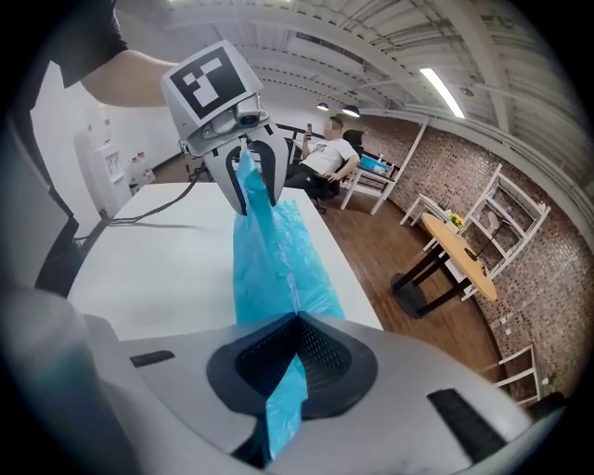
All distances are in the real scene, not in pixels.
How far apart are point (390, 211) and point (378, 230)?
126.1cm

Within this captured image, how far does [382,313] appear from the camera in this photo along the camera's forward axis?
107.1cm

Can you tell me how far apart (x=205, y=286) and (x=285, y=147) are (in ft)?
0.76

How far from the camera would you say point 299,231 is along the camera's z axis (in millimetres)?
332

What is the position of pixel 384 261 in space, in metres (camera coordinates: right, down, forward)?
(1.090, 0.265, 1.597)

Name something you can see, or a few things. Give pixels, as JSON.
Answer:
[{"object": "long ceiling light", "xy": [441, 88]}]

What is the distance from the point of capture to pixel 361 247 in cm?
169.0

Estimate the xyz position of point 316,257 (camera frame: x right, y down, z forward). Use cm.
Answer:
(3.8, 3.6, 28.6)

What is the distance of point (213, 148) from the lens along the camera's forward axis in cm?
12.9

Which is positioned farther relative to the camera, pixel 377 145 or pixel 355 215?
pixel 377 145

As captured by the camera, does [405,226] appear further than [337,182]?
Yes

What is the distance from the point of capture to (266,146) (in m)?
0.15

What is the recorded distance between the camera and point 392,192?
3.44 metres

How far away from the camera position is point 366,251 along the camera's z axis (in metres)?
1.65

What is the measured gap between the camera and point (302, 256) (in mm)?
279

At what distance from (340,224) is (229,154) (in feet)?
6.37

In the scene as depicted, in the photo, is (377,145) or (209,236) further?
(377,145)

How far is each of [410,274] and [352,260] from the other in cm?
61.4
